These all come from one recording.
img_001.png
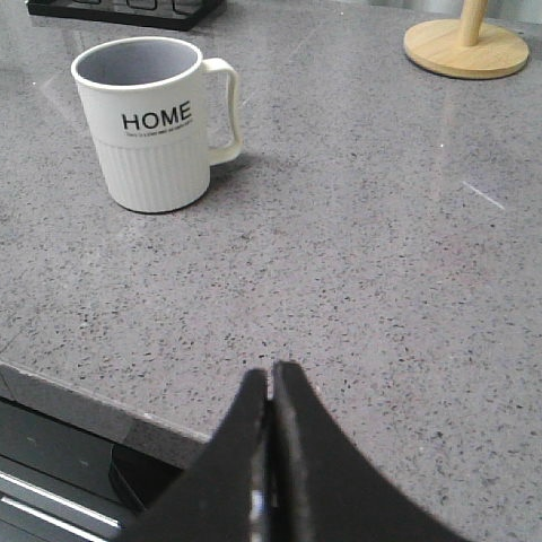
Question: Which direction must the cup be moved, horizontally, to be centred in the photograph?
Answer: right

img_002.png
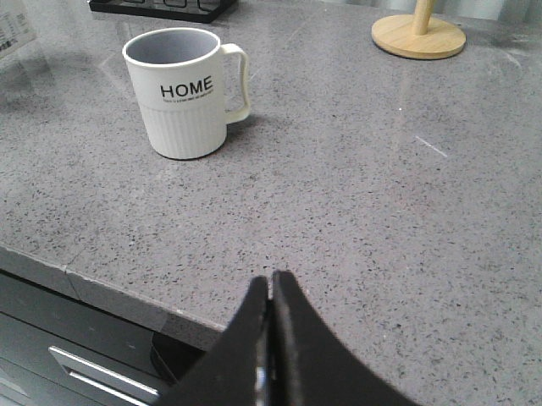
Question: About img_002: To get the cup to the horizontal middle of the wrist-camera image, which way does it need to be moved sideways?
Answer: right

